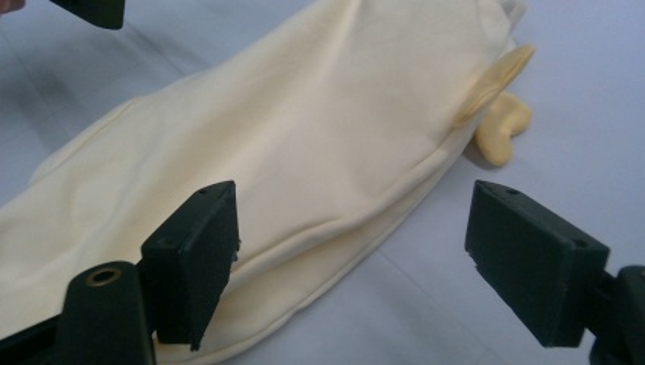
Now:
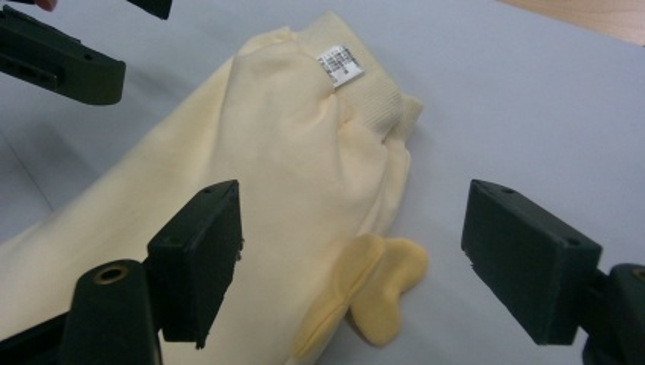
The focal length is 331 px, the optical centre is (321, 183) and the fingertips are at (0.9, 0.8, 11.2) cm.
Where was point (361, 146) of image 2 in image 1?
[491, 11]
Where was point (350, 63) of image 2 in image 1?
out of view
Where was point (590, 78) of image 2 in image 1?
out of view
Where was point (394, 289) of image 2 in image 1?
[507, 129]
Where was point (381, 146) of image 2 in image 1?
[506, 16]
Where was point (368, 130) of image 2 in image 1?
[496, 4]
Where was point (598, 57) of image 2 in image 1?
out of view
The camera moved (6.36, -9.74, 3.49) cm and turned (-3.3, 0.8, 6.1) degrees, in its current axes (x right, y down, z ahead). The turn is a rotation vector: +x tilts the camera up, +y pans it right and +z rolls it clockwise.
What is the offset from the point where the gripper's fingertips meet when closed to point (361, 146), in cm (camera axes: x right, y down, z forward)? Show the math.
Match in image 1: (491, 11)
Lens distortion: small
Corrected for the turn = (491, 11) rotated by (3.3, -0.8, -6.1) degrees = (470, -30)
Parallax in y = -30 - 146 = -176 px
Pixels from centre = -30 - 183 = -213 px
Depth = (focal length * move down - pixels from centre * move ahead) / parallax = (331 * (-9.74) - (-213) * 3.49) / (-176) = (-3223.94 - (-743.37)) / (-176) = -2480.57 / (-176) = 14.1 cm
Right of the camera = (x - centre x) * depth / focal length = (361 - 321) * 14.1 / 331 = 1.7 cm
Down from the camera = (y - centre y) * depth / focal length = (146 - 183) * 14.1 / 331 = -1.6 cm
From the fingertips = (right, down, depth) - fingertips = (1.7, -1.6, 14.1) - (0.9, 0.8, 11.2) = (0.8, -2.4, 2.9) cm
Would closing now pinch that exact spot? no
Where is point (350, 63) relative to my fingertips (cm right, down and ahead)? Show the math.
Match in image 1: out of view, so can't triangulate
Depth ≈ 15.4 cm
Right of the camera = (x - centre x) * depth / focal length = (350 - 321) * 15.4 / 331 = 1.3 cm
Down from the camera = (y - centre y) * depth / focal length = (63 - 183) * 15.4 / 331 = -5.6 cm
From the fingertips = (right, down, depth) - fingertips = (1.3, -5.6, 15.4) - (0.9, 0.8, 11.2) = (0.4, -6.4, 4.2) cm
Would closing now pinch that exact spot? no
